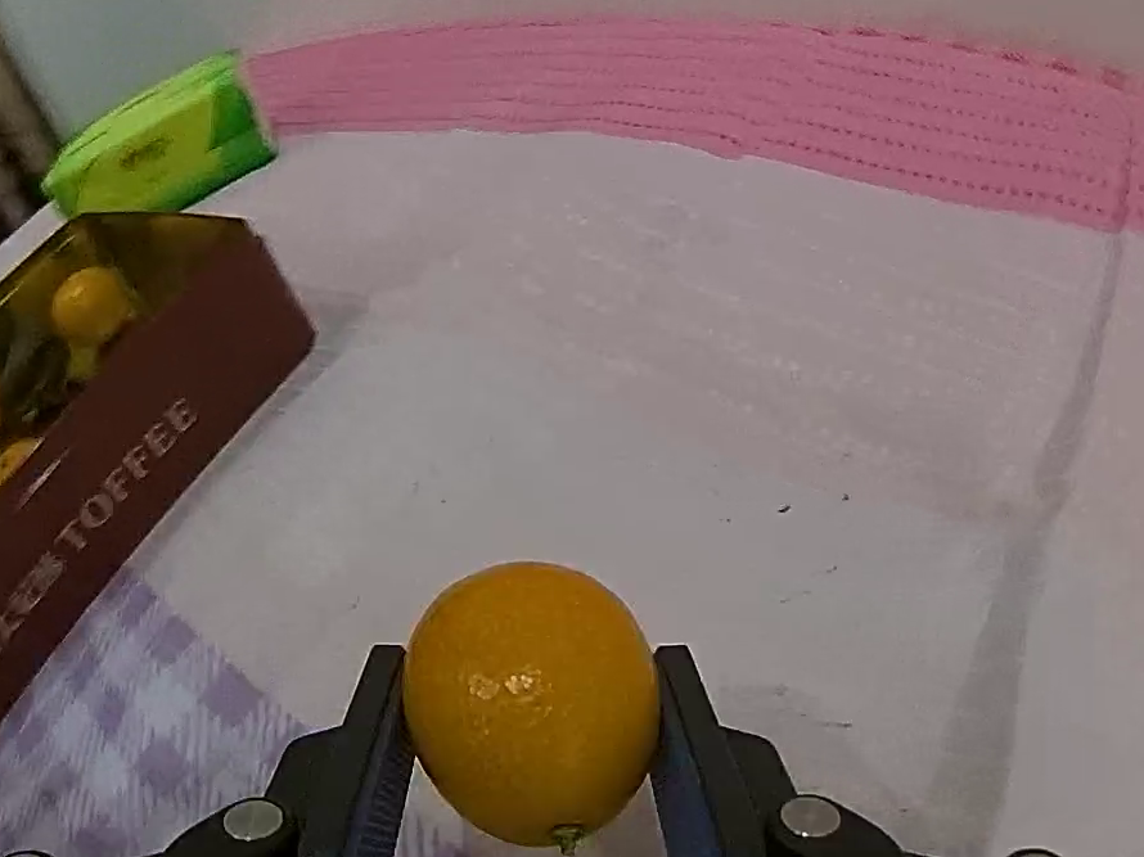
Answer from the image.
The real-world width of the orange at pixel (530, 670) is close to 0.035m.
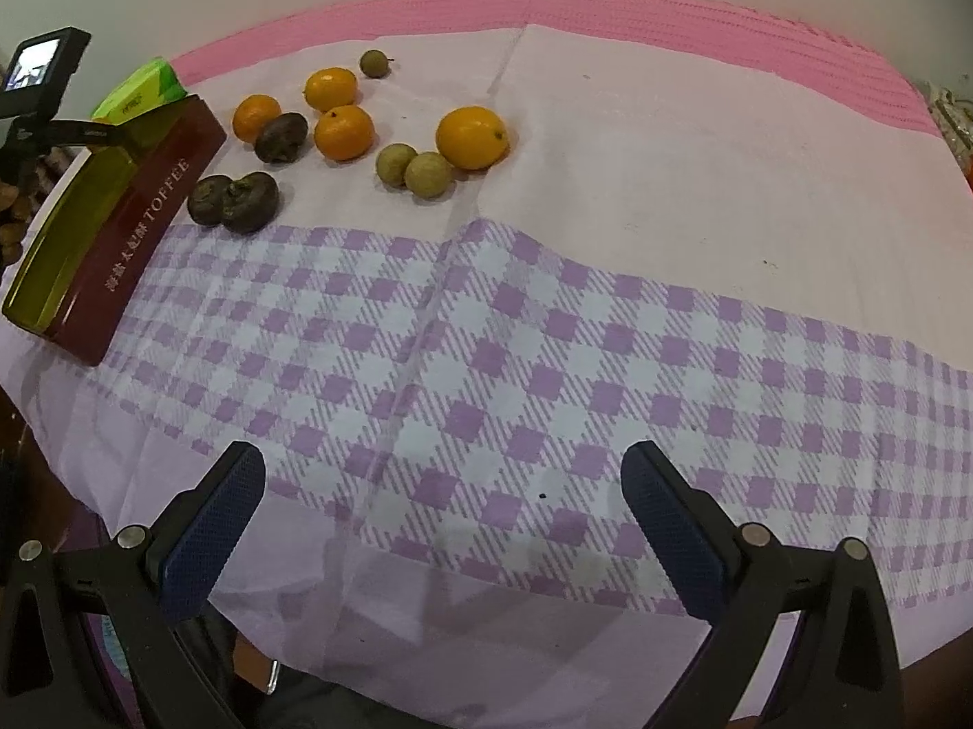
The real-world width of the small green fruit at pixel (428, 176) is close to 0.024m.
